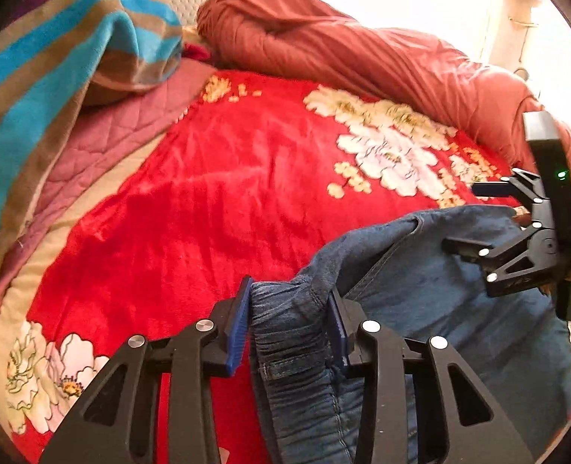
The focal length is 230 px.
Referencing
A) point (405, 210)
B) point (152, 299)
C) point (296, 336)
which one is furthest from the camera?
point (405, 210)

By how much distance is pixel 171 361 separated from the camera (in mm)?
61

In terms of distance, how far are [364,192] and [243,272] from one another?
5.68 inches

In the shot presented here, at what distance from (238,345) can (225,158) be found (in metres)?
0.202

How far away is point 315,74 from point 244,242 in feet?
1.502

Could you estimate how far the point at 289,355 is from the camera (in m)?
0.106

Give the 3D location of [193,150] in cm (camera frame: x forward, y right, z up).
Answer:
(23.5, -10.4, 9.1)

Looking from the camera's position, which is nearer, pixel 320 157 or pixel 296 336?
pixel 296 336

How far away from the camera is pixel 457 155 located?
0.333m

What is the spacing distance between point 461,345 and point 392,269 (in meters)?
0.079

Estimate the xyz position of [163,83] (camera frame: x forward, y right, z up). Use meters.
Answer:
(0.292, -0.207, 0.251)

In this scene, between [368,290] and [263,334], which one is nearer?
[263,334]

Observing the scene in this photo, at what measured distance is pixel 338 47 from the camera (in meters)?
0.388

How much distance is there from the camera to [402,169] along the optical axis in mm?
261

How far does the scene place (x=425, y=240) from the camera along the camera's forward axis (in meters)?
0.160

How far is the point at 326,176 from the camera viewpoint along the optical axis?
0.229 m

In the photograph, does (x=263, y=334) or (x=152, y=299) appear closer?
(x=263, y=334)

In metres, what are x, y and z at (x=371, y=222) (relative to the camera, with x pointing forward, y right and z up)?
(0.197, 0.077, 0.008)

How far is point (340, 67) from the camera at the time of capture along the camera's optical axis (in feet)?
1.373

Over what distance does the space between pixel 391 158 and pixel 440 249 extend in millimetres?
159

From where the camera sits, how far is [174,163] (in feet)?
0.702

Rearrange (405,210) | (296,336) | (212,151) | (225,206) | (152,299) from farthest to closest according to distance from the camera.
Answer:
(212,151), (405,210), (225,206), (152,299), (296,336)

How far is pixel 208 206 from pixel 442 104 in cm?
54.5
